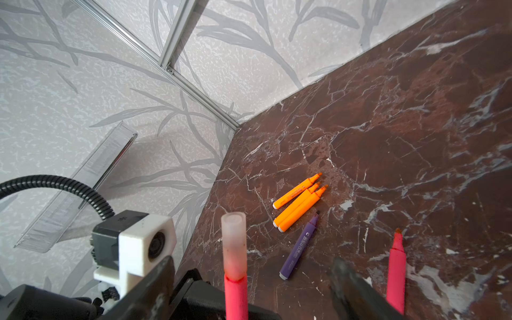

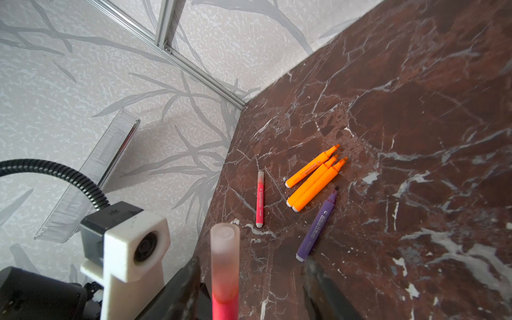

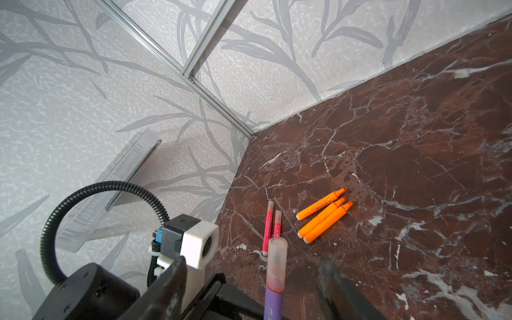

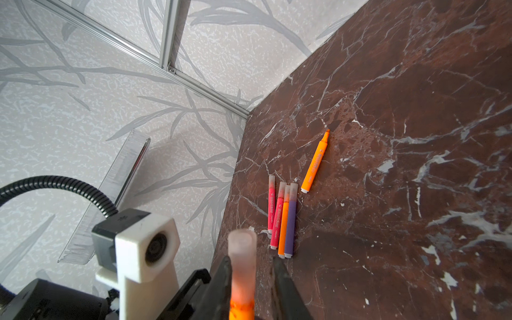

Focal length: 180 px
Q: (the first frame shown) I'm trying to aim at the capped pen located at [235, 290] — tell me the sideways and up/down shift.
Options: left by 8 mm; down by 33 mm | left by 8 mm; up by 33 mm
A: left by 8 mm; down by 33 mm
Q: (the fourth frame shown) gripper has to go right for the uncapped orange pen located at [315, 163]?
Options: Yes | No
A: Yes
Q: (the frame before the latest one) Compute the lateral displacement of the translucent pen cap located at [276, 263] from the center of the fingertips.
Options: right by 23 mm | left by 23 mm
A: right by 23 mm
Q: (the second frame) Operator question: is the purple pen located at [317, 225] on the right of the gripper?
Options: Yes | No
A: Yes
